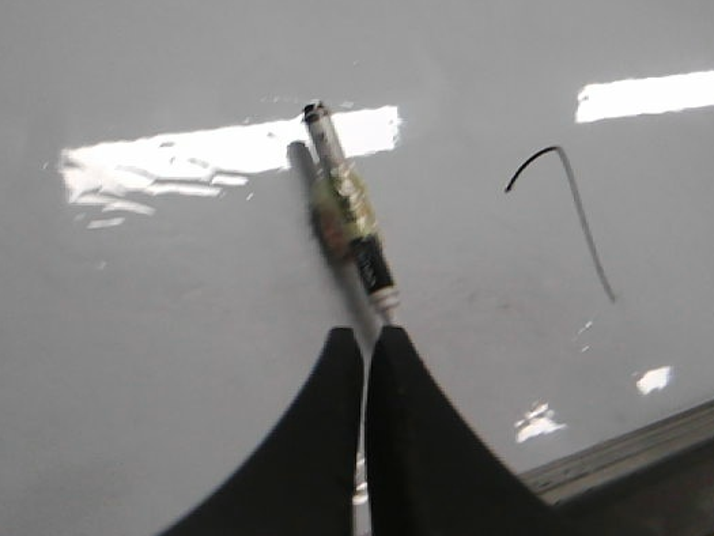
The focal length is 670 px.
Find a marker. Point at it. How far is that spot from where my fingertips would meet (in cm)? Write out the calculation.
Where the fingertips would meet: at (363, 375), depth: about 11.6 cm
Marker: at (342, 204), depth: about 32.9 cm
Ahead = object depth - fingertip depth = 32.9 - 11.6 = 21.3 cm
Right of the fingertips: about -1.1 cm
Down from the fingertips: about -2.3 cm
Straight-line distance = sqrt(ahead^2 + right^2 + down^2) = sqrt(21.3^2 + (-1.1)^2 + (-2.3)^2) = 21.5 cm
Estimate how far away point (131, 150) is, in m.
0.328
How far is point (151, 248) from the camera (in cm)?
30.9
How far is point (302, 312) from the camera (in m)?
0.321
